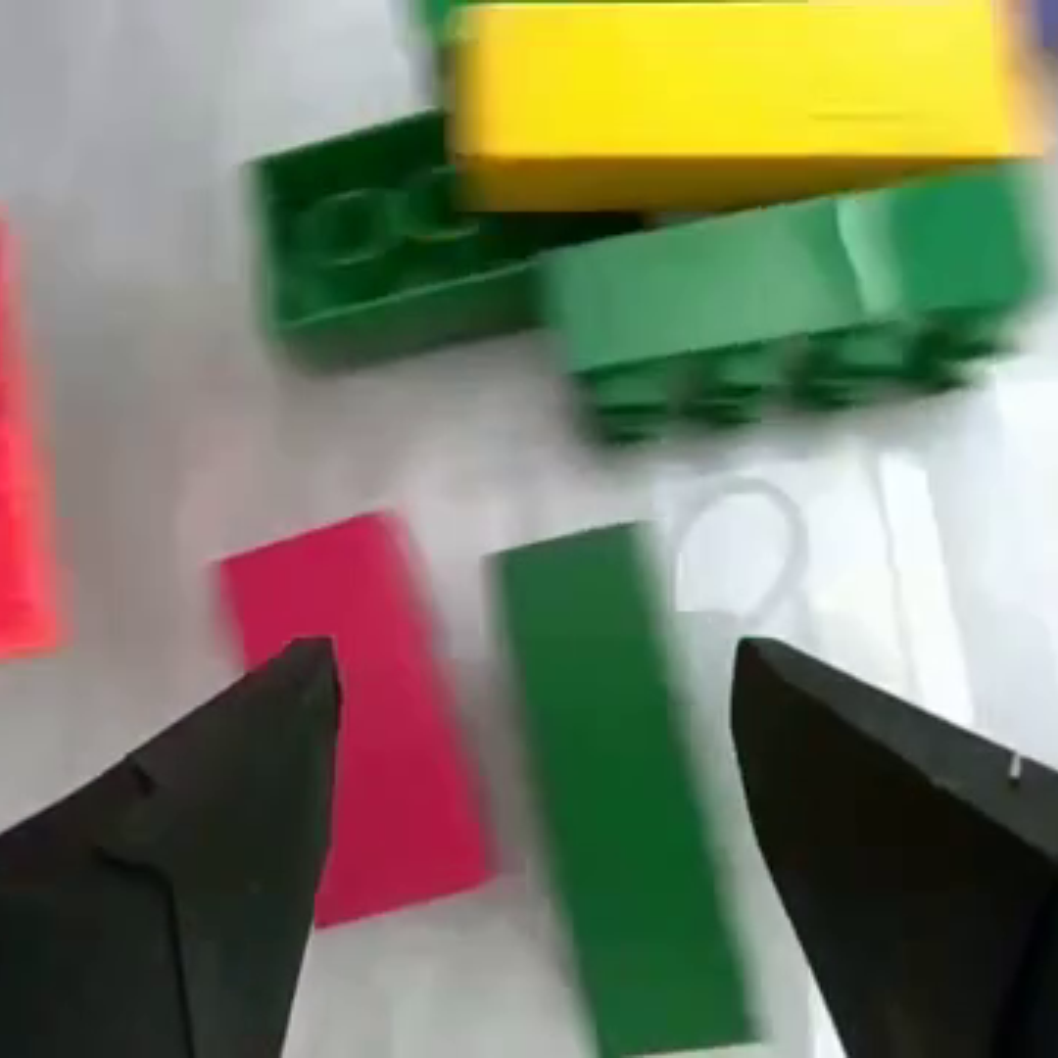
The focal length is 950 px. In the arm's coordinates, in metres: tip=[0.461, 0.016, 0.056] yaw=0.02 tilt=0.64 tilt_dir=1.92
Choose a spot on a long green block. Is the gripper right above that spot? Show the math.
Long green block: pixel (624, 780)
Going straight down, the gripper lands at: (554, 710)
Offset right in the image ≈ 0.010 m
Offset up in the image ≈ -0.010 m
Image right, in the arm's axes = (cos(yaw), sin(yaw)) = (cos(0.02), sin(0.02)) = (1.000, 0.020)
Image up, in the arm's axes = (-sin(yaw), cos(yaw)) = (-0.020, 1.000)
Move = offset right × image right + offset up × image up = 0.010 × (1.000, 0.020) + (-0.010) × (-0.020, 1.000) = (0.010, -0.010) m
New position = tip + move = (0.461, 0.016) + (0.010, -0.010) = (0.471, 0.006) m
Distance to move = √(0.010² + (-0.010)²) = 0.014 m
Lined up (within 0.02 m)? 0.014 < 0.02, so yes
